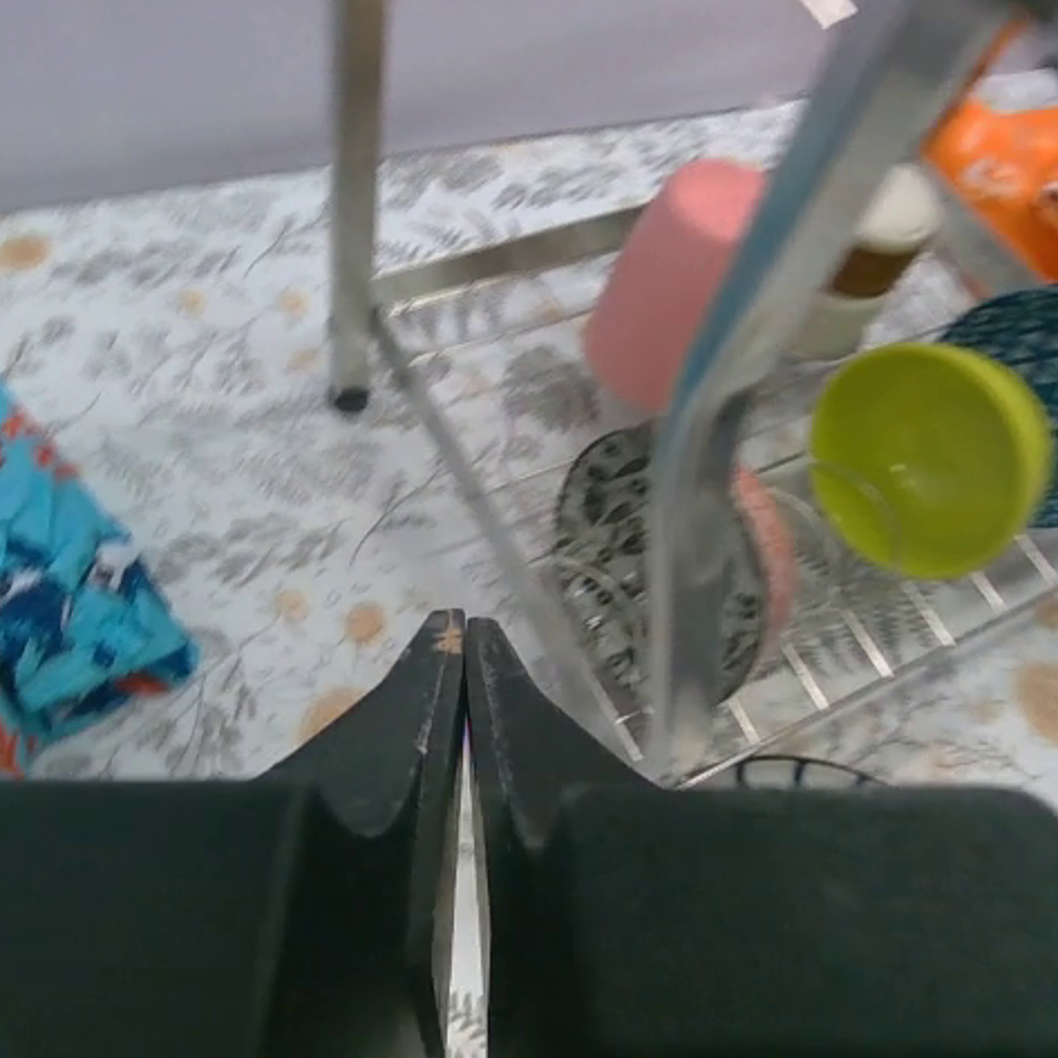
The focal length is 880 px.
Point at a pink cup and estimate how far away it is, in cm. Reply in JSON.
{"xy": [681, 247], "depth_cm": 38.0}
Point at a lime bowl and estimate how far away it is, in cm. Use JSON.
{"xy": [929, 441], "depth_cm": 41.1}
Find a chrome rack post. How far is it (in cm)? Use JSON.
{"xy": [904, 57], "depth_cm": 12.2}
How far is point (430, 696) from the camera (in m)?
0.10
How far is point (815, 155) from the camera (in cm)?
13.9
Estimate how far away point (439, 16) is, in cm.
54.1
